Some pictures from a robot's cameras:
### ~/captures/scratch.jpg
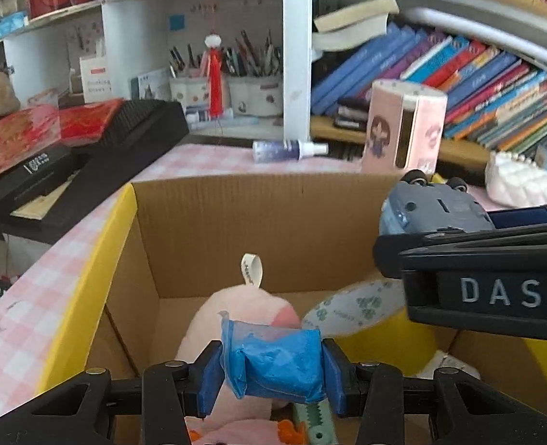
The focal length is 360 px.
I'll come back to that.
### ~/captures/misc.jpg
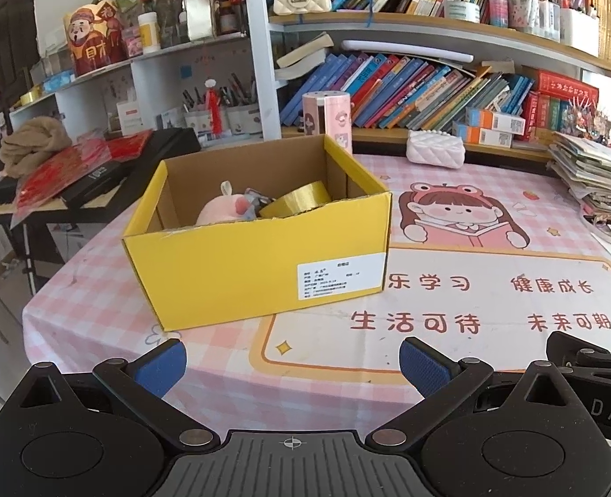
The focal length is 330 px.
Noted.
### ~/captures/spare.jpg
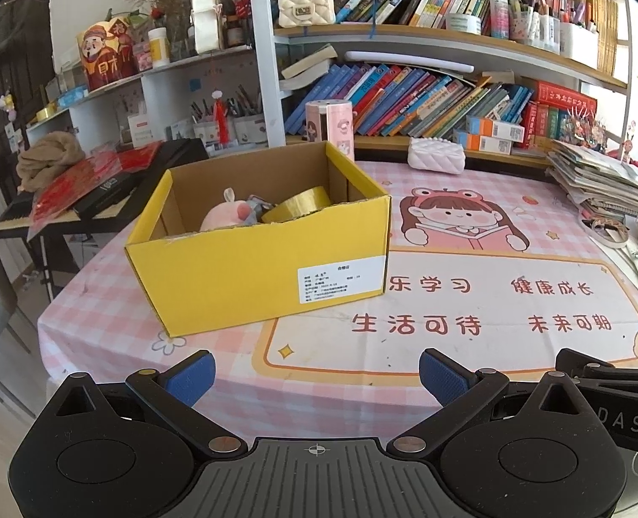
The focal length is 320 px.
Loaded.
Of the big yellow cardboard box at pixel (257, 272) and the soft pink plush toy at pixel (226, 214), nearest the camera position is the big yellow cardboard box.
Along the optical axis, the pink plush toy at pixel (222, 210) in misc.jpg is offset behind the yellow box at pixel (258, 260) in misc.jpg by 8.2 cm.
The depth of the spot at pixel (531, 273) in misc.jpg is 34.5 cm.
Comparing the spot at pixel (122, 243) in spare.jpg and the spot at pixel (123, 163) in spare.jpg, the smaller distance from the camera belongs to the spot at pixel (122, 243) in spare.jpg.
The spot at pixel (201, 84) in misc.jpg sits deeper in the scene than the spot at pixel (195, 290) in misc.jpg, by 66.6 cm.
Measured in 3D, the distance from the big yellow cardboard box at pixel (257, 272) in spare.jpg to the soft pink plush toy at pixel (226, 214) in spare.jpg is 11.0 cm.
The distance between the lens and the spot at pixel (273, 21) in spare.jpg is 56.6 cm.
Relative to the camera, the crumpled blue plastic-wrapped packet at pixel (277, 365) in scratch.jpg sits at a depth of 12.2 cm.
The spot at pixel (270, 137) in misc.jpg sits 73.4 cm from the camera.
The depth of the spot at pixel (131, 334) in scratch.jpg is 21.4 cm.
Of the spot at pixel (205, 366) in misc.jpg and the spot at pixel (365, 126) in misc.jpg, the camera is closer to the spot at pixel (205, 366) in misc.jpg.
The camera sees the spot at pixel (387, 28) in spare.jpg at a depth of 52.4 cm.
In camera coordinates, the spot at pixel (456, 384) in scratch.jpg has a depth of 7.9 cm.
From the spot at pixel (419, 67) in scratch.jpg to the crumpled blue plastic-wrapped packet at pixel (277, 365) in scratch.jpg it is 55.5 cm.
